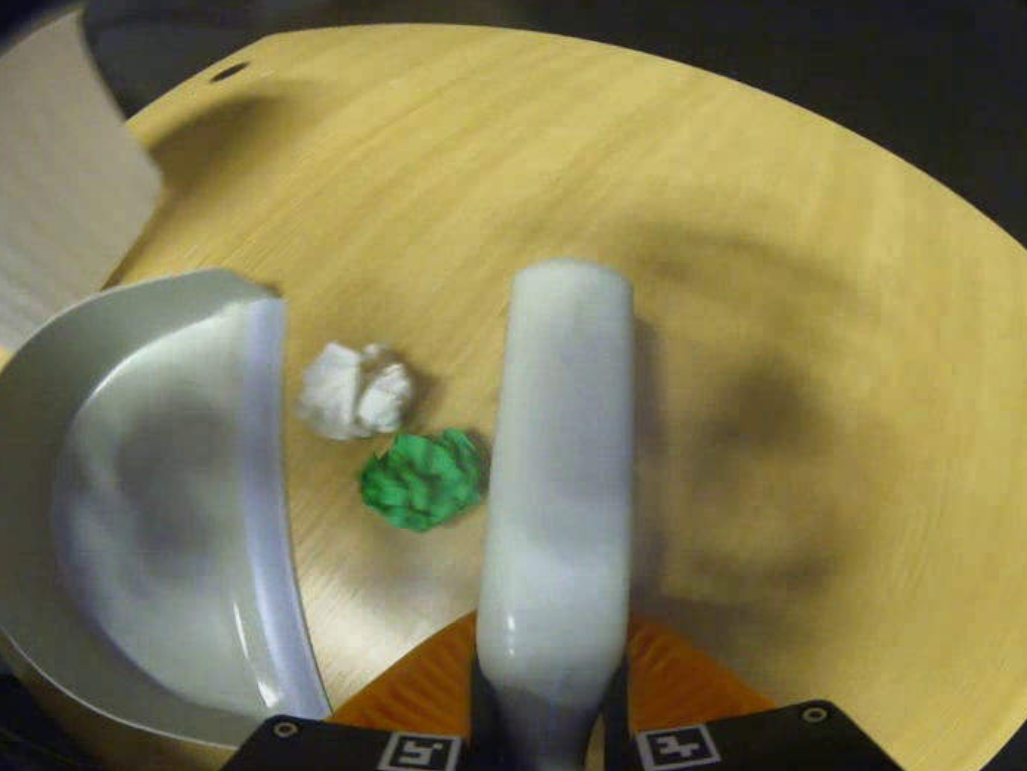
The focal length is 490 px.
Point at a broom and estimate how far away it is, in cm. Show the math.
Pixel: (555, 457)
Endpoints: (480, 591), (629, 603)
Apparent size = √((629 - 480)² + (603 - 591)²) = 149 px
True size ≈ 3.3 cm
Depth = focal length · true size / apparent size = 490 · 3.3 / 149 = 10.9 cm
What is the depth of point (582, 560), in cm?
9.9
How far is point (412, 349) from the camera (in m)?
0.169
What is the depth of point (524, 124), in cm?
19.7
